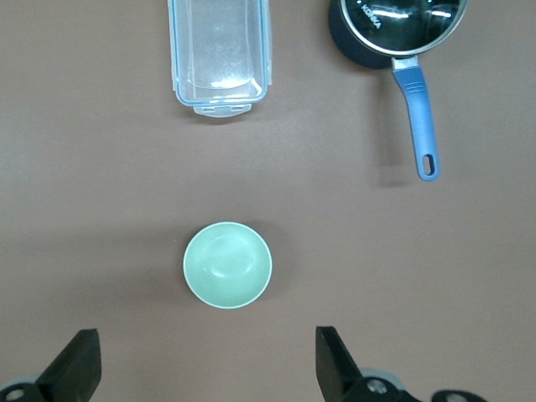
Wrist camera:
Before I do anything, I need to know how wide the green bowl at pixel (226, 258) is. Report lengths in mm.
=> Best guess: 137 mm.
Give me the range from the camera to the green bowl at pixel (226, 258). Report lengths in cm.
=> Roughly 60.8 cm.
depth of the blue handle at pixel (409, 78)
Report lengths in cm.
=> Depth: 50.5 cm.
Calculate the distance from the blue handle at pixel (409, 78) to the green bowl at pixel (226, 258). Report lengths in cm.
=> Around 37.9 cm.
